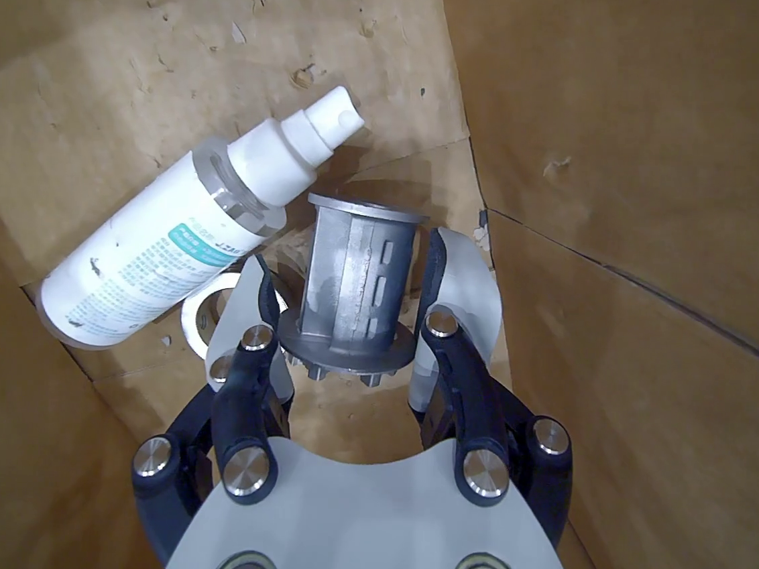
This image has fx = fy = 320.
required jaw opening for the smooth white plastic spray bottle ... 4 cm
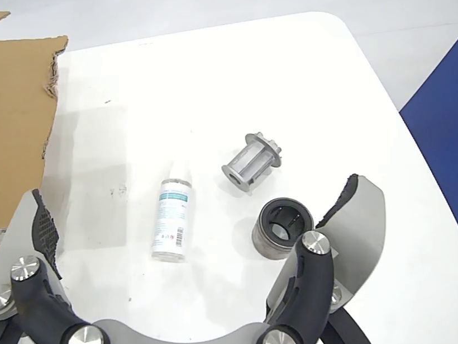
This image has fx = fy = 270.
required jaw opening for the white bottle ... 4 cm
